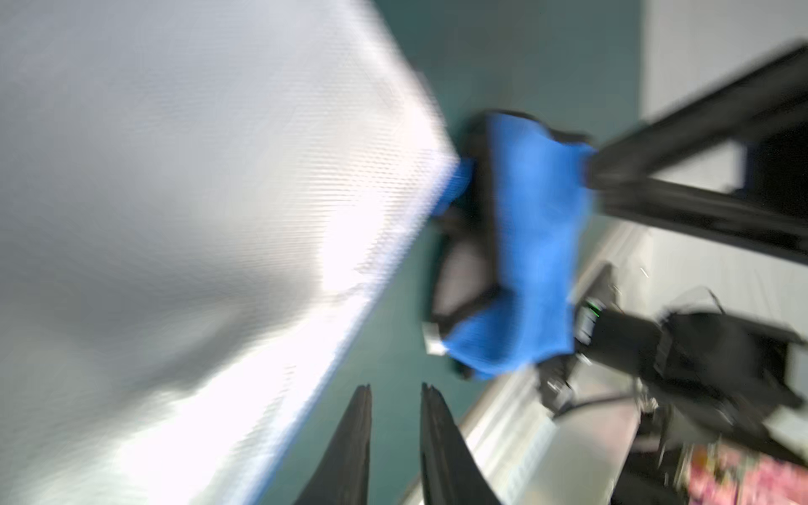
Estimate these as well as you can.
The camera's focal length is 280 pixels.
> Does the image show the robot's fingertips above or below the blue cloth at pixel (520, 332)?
Below
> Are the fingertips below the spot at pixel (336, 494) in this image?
No
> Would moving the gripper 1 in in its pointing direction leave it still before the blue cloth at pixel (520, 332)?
Yes
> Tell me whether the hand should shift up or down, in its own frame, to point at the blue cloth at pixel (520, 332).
down
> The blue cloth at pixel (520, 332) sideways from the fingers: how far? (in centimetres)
right by 7.1
